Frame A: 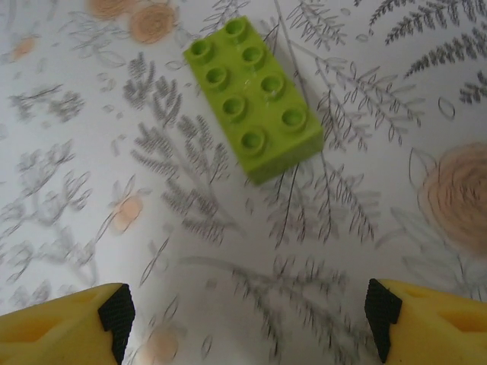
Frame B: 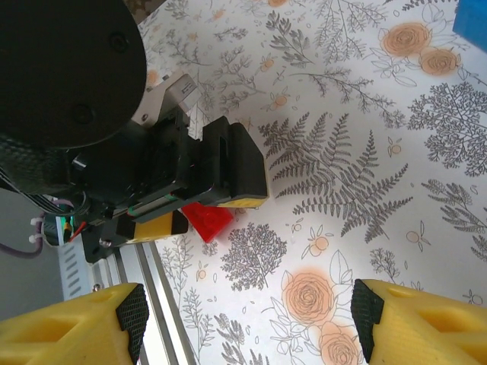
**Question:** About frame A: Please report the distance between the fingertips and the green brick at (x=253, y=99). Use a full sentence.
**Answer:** From the fingertips, the distance to the green brick at (x=253, y=99) comes to 69 mm.

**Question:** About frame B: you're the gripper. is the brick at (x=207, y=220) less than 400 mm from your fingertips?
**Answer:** yes

